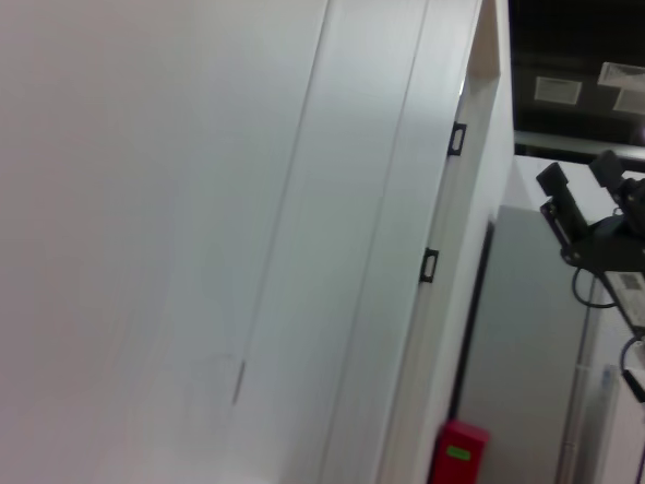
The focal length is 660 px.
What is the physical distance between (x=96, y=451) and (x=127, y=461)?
4.2 cm

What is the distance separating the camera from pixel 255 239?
2.021 feet

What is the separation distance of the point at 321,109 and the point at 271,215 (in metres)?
0.142

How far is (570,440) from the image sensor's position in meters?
1.934

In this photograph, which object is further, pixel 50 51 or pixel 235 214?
pixel 235 214

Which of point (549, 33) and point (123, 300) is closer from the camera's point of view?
point (123, 300)

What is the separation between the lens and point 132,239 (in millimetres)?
439

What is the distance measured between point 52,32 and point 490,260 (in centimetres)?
184.2

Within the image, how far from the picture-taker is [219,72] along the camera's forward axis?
0.503m

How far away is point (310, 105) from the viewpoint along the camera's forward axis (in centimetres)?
67.7

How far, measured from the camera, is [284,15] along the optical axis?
0.586 meters

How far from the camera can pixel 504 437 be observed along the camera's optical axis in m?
1.947

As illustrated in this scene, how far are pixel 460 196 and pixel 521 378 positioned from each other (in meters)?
0.705

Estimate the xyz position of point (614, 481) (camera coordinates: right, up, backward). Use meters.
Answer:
(0.826, -0.678, -1.911)

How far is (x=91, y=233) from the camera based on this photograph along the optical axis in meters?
0.399

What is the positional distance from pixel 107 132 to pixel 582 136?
3583 mm

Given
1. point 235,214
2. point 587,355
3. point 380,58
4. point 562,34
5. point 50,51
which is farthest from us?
point 562,34

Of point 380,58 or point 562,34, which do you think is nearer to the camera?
point 380,58

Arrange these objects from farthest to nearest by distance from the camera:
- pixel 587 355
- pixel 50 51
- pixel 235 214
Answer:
pixel 587 355 > pixel 235 214 > pixel 50 51

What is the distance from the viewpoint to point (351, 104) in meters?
0.790

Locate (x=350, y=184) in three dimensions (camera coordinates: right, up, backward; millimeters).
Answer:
(36, 73, -839)

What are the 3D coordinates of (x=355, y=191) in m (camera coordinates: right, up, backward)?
(0.042, 0.065, -0.863)

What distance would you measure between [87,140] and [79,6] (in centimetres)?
7.2
